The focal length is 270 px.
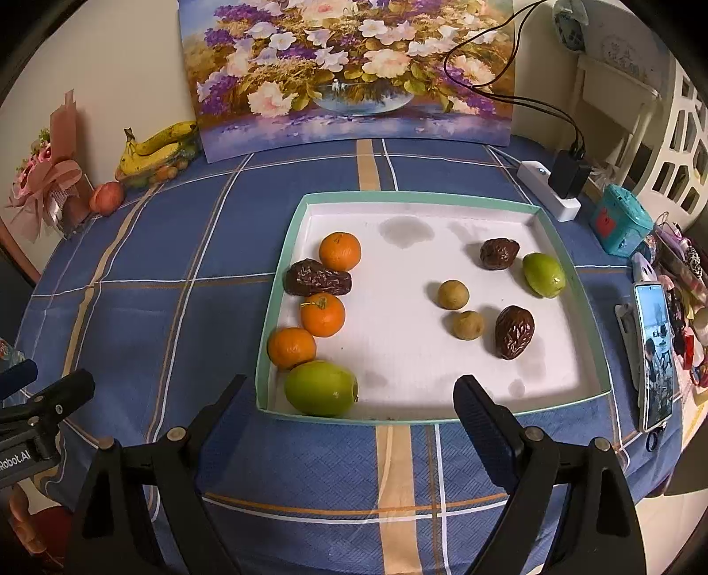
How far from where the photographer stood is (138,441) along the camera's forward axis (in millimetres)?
171

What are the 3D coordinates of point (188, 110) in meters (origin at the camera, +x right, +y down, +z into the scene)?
(-0.347, -0.411, 0.386)

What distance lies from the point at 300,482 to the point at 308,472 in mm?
10

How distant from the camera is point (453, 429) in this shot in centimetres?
17.6

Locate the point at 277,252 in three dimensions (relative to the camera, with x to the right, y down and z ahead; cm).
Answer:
(-7.9, -5.5, 27.7)

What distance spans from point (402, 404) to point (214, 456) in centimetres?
14.8

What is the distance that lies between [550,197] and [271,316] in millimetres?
393

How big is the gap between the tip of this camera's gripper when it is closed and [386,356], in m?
0.084

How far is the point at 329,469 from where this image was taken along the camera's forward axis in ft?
0.546

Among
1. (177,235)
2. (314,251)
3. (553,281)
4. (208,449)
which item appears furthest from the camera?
(177,235)

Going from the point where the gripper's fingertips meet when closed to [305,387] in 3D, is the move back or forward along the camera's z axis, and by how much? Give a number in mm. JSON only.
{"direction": "forward", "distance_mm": 39}

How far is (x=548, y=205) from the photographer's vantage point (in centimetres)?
30.1

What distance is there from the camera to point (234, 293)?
25.4cm

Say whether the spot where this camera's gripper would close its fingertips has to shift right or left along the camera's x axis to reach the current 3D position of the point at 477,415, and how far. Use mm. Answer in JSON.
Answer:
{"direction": "right", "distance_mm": 43}

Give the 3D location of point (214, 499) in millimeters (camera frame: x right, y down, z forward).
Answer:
(-107, 152, 150)

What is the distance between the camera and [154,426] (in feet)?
0.592

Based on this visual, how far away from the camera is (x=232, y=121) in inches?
14.52

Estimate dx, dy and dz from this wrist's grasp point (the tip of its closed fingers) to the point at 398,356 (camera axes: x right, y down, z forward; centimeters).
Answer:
(3.5, 0.5, 7.9)

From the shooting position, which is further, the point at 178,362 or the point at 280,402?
the point at 178,362

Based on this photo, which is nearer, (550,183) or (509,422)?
(509,422)

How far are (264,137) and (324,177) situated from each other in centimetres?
18.0

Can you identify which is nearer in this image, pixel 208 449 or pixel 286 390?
pixel 208 449

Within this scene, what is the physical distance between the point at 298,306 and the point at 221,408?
6.32 inches

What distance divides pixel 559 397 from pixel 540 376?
2.8 centimetres

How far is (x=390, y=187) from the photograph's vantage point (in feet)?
1.031

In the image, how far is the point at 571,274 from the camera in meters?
0.214

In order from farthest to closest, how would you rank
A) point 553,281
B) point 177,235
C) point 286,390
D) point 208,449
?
point 177,235
point 553,281
point 286,390
point 208,449
